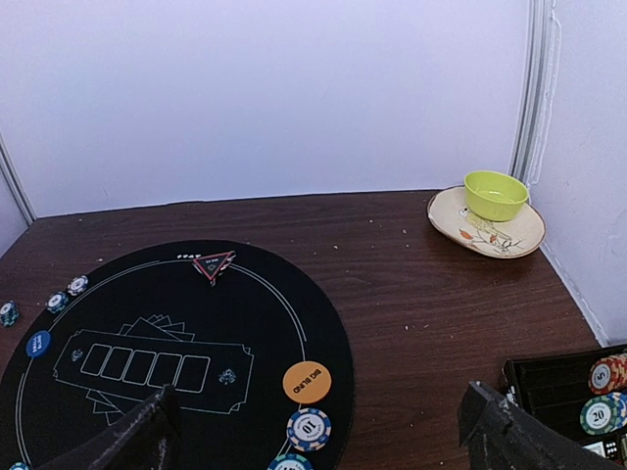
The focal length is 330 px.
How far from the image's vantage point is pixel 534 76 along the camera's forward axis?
463 millimetres

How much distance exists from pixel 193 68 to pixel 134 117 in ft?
0.515

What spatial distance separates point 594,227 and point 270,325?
487 millimetres

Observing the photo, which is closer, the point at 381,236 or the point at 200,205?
the point at 381,236

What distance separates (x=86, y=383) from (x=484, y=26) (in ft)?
2.572

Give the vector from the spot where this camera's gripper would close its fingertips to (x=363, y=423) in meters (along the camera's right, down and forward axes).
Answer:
(0.041, 0.124, 0.182)

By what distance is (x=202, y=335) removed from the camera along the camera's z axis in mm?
367

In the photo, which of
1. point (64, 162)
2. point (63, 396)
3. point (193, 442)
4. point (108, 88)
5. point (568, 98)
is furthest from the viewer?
point (64, 162)

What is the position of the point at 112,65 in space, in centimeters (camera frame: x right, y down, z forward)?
(-38.3, -31.1, 48.1)

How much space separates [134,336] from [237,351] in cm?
14.5

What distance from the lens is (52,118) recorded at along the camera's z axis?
529mm

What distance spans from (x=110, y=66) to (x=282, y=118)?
13.85 inches

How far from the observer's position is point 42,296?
42.8 cm

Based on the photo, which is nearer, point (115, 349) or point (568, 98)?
point (115, 349)

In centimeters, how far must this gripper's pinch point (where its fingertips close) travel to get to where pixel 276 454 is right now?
21.8

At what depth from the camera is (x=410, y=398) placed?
29.0cm

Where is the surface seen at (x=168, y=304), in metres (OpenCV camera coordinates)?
(-0.201, 0.096, 0.410)

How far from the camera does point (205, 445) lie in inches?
10.11

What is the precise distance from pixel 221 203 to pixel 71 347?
381mm

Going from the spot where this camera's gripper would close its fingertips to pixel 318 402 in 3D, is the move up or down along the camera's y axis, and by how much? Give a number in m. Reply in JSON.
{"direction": "down", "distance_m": 0.110}

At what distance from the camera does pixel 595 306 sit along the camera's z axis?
0.377 m

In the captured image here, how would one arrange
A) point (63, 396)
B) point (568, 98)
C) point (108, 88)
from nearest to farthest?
point (63, 396)
point (568, 98)
point (108, 88)

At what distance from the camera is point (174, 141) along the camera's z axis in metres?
0.573

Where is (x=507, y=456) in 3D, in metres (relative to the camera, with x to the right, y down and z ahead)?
(0.050, 0.059, 0.064)

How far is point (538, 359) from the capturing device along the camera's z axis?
26.5cm

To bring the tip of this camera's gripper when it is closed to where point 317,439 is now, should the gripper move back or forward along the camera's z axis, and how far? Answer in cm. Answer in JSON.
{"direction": "forward", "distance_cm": 16.4}

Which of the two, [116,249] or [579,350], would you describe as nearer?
[579,350]
